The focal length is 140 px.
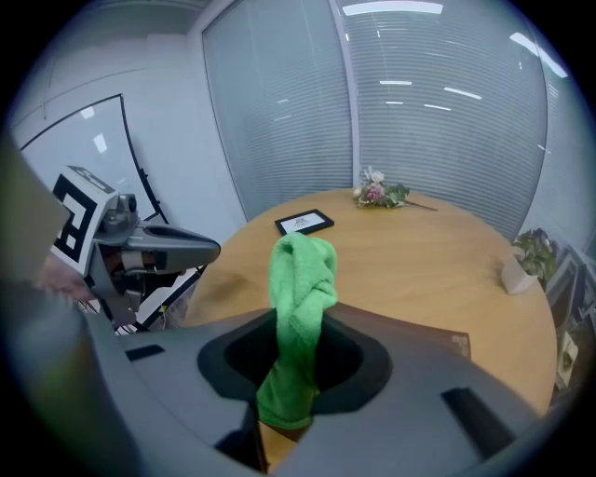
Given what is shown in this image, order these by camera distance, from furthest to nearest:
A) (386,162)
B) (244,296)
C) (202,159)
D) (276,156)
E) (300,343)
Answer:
(202,159), (276,156), (386,162), (244,296), (300,343)

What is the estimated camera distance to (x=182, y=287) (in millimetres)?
1182

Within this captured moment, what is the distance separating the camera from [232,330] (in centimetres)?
6.4

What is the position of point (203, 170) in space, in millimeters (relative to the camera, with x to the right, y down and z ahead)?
(-925, -674, 1118)

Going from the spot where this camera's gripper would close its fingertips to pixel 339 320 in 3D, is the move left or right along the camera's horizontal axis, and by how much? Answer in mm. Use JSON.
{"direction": "right", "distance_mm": 31}

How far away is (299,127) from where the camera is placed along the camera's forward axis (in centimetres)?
67.9

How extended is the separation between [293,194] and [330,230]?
0.662 meters

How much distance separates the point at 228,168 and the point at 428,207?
1.455m

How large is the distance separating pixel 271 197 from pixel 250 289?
94.3cm

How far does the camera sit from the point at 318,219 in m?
0.419

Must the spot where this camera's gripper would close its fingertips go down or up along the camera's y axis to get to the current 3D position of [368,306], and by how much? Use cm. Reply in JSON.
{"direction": "down", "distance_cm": 5.2}

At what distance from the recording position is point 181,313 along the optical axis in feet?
3.247

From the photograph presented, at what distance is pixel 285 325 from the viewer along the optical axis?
0.090 metres

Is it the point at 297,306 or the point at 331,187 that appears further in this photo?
the point at 331,187

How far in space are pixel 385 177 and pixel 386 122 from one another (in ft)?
0.888

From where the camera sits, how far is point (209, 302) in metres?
0.238

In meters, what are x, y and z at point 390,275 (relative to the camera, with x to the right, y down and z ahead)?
(0.171, 0.067, 0.234)

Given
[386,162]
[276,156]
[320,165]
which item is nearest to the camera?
[386,162]

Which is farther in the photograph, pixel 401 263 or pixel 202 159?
pixel 202 159

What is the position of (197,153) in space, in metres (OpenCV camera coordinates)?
(-0.950, -0.811, 1.022)

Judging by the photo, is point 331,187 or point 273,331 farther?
point 331,187

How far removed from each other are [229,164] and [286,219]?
3.534 ft

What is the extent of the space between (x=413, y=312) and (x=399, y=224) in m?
0.280

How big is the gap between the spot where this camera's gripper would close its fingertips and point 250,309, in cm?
15.2

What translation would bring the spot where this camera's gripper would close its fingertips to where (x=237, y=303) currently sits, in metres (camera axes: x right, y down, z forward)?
(-0.107, 0.063, 0.126)

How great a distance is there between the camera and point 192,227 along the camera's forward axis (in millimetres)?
1196

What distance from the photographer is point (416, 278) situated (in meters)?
0.215
